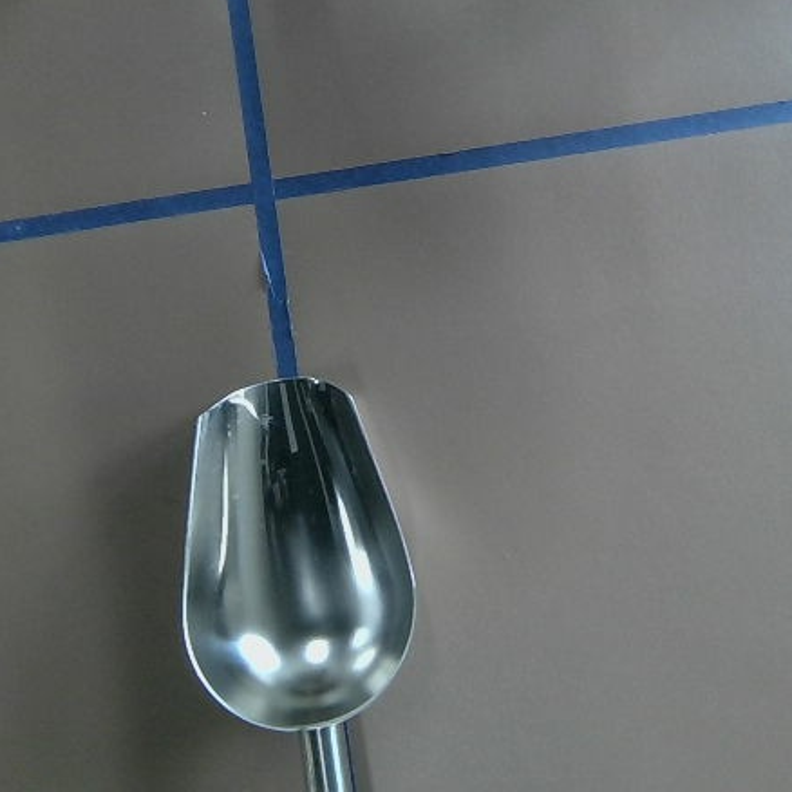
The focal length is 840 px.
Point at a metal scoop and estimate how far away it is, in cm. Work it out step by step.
Pixel: (299, 579)
Opposite edges: (298, 378), (298, 729)
Apparent span = 729 − 378 = 351 px
Actual span ≈ 14.7 cm
Depth = focal length × actual span ÷ apparent span = 840 × 14.7 ÷ 351 = 35.2 cm
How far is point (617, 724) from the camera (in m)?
0.380
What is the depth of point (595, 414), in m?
0.386
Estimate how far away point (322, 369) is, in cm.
39.1
